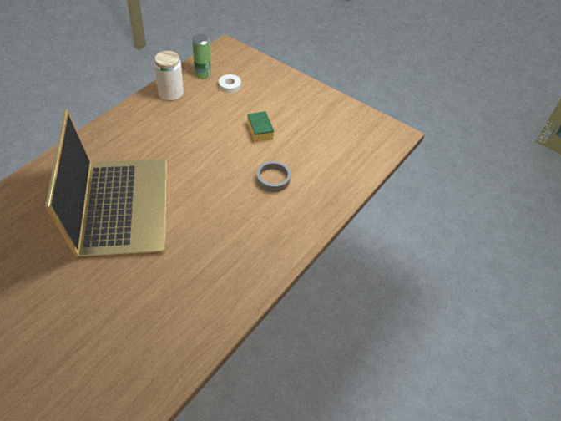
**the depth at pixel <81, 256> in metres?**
1.25 m

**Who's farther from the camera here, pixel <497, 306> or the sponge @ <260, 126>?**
pixel <497, 306>

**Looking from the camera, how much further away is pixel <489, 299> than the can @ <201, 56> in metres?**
0.66 m

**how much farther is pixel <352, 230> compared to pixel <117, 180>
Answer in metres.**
1.09 m

